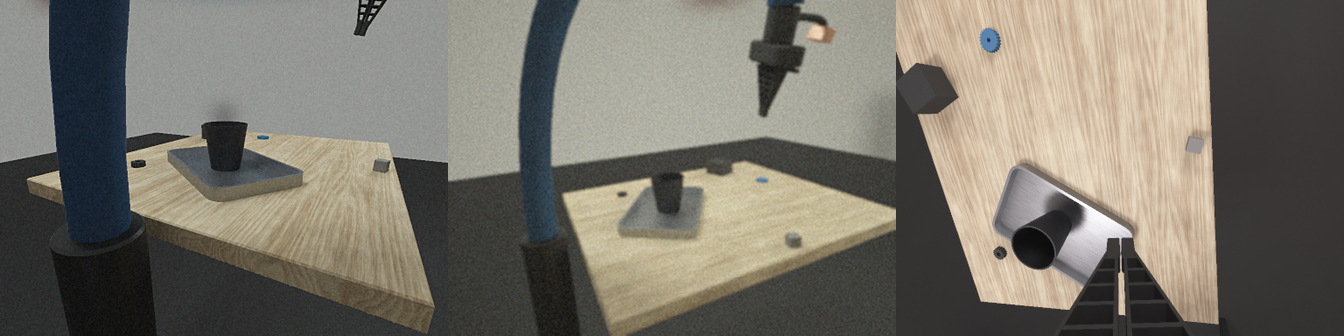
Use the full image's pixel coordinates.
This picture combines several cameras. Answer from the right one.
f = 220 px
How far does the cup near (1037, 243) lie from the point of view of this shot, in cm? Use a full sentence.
The picture puts the cup near (1037, 243) at a depth of 42.9 cm.
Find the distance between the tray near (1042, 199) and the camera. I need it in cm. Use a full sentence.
From the look of it, the tray near (1042, 199) is 45.3 cm from the camera.
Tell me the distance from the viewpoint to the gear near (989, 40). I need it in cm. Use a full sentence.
The estimated depth of the gear near (989, 40) from the camera is 39.3 cm.
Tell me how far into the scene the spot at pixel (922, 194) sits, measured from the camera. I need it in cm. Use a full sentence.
Looking through the camera, the spot at pixel (922, 194) is about 180.1 cm away.
